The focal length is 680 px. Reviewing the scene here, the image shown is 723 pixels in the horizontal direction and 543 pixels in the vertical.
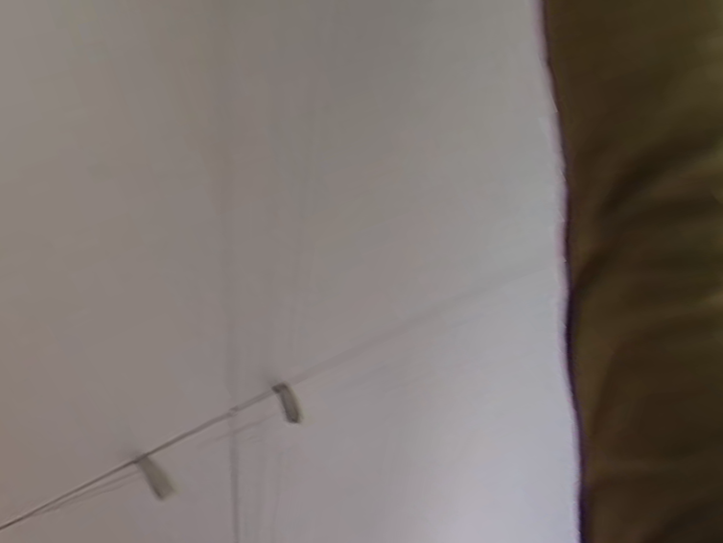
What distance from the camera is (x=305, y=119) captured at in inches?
17.02

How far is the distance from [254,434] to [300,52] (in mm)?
271

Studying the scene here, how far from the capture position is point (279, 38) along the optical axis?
0.395 metres

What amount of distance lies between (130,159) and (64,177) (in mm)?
38

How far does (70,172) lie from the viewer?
1.287 ft

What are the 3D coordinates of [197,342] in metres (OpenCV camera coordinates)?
(-0.107, 0.046, 0.445)

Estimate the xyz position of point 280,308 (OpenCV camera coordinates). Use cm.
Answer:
(-5.6, 2.5, 46.9)

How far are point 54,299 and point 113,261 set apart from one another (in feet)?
0.133

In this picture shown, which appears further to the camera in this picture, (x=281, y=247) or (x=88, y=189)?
(x=281, y=247)

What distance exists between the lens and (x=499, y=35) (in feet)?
1.185

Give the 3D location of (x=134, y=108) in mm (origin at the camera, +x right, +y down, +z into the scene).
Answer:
(-131, -94, 395)

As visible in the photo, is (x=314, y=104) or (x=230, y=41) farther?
(x=314, y=104)

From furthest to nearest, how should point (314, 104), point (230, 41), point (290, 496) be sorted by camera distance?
point (290, 496), point (314, 104), point (230, 41)

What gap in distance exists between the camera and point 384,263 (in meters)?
0.469

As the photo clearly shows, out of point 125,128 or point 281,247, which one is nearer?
point 125,128

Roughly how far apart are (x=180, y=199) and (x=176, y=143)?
0.033 meters

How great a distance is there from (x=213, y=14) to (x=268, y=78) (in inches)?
1.87

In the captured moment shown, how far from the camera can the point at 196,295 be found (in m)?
0.437

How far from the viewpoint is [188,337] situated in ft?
1.449

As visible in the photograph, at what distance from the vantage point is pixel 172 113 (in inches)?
15.65

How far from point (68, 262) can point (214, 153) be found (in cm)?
10.7

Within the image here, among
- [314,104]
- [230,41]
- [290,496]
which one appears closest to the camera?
[230,41]

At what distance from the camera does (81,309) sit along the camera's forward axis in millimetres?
410
